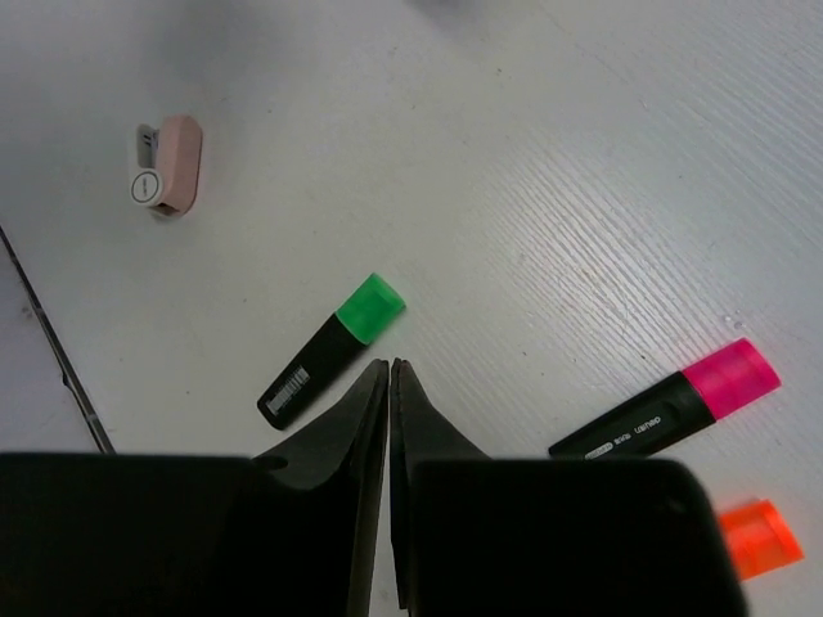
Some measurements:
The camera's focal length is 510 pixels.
The green-capped highlighter: how wide? (Unit: cm) Tell me briefly.
2.5 cm

Need the green-capped highlighter's length. (Unit: cm) Tell me briefly.
Approximately 10.6 cm.

please estimate depth for the green-capped highlighter
(Unit: cm) Tell me briefly.
Roughly 28.1 cm from the viewpoint.

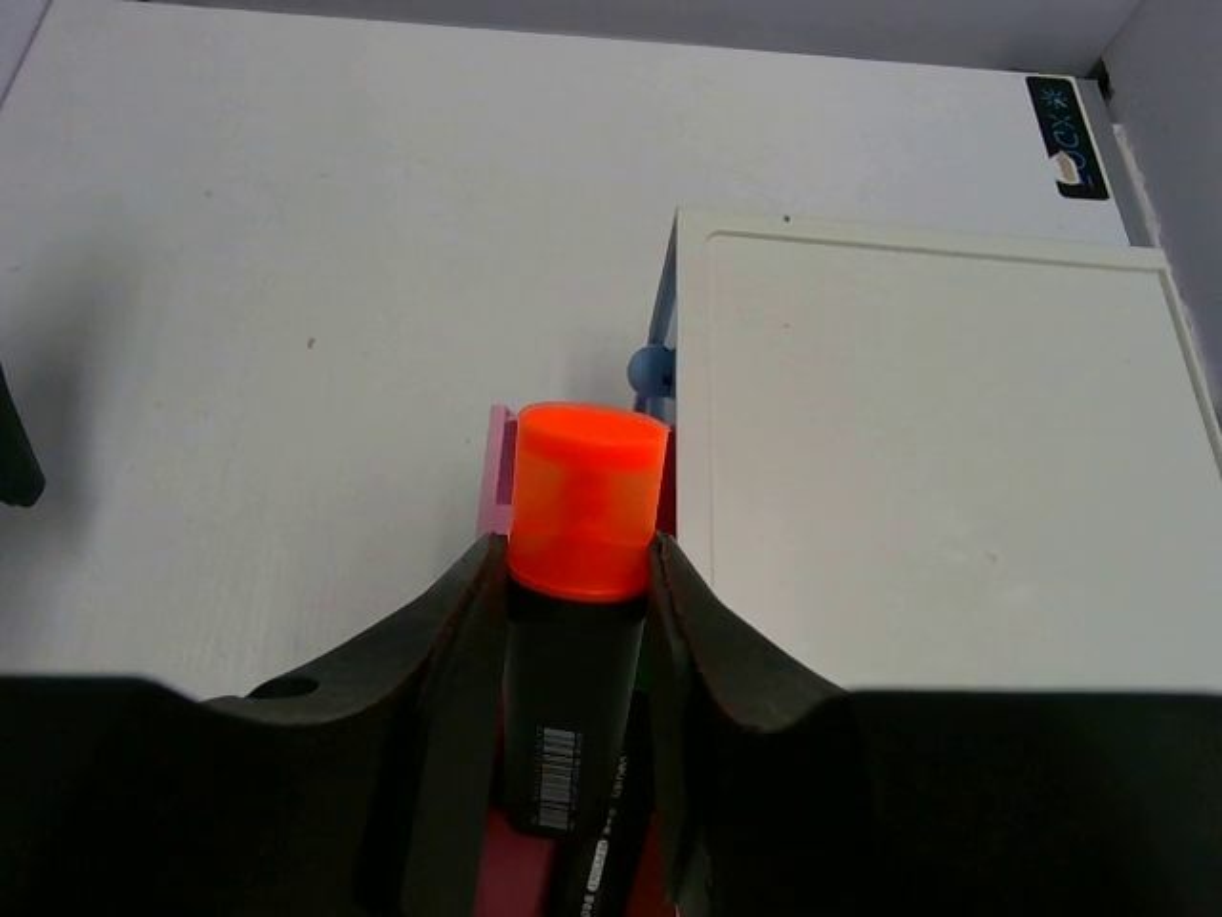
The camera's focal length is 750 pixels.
The orange cap: how wide? (Unit: cm) Tell me briefly.
2.5 cm

please estimate depth for the blue knob
(Unit: cm) Tell me briefly.
Roughly 26.1 cm from the viewpoint.

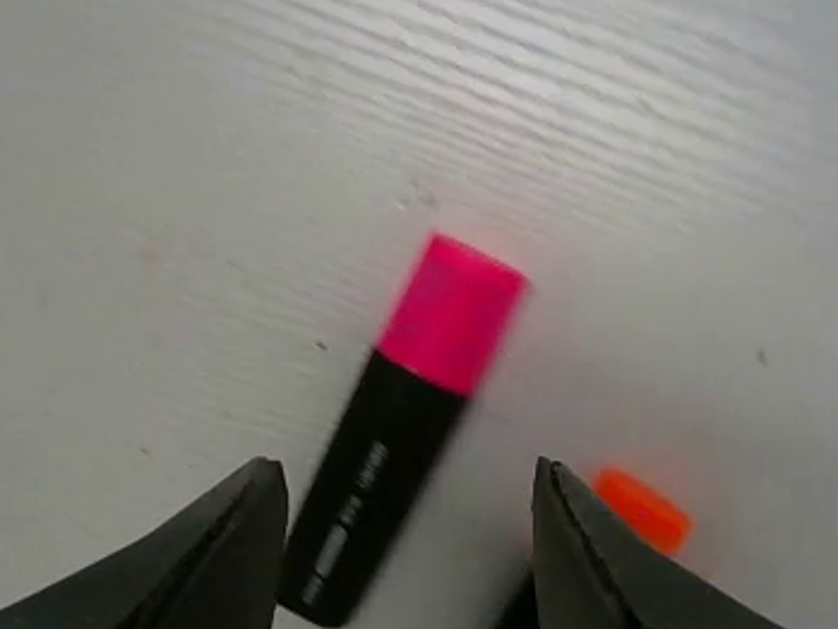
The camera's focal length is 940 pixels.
The pink highlighter: how wide? (Unit: cm) Tell me briefly.
2.7 cm

please estimate depth for the pink highlighter
(Unit: cm) Tell me briefly.
Roughly 23.4 cm from the viewpoint.

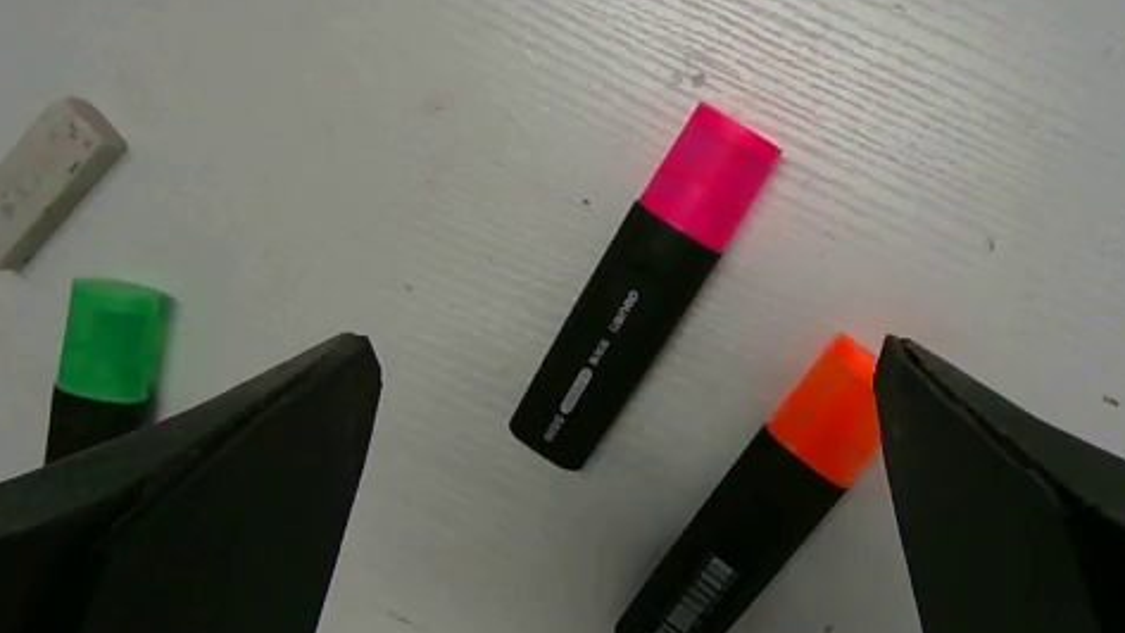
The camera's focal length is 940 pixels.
please estimate depth for the counter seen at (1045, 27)
(Unit: cm) Tell me briefly.
Roughly 24.5 cm from the viewpoint.

